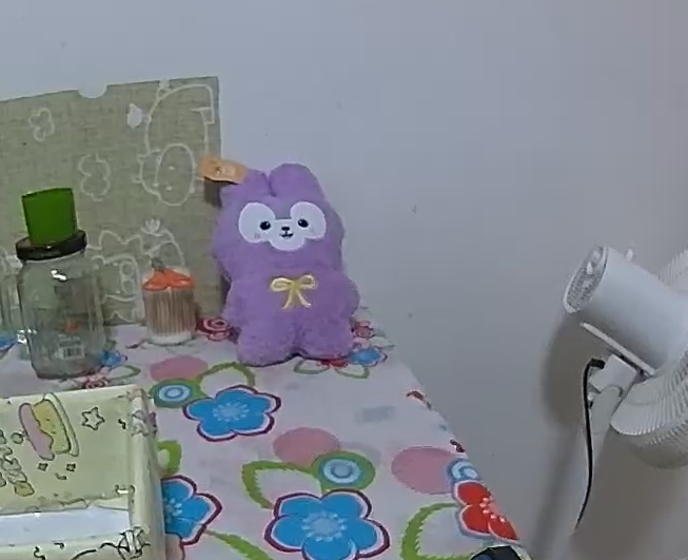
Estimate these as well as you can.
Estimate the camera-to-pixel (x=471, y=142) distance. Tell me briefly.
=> Approximately 0.784 metres.
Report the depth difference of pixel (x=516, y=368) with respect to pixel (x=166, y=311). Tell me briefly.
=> Roughly 0.223 metres farther from the camera.
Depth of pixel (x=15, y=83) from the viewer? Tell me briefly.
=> It's roughly 0.635 metres from the lens.
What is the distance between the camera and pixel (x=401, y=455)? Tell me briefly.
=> 0.490 metres from the camera.
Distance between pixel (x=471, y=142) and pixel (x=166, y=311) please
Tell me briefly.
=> I get 0.418 metres.
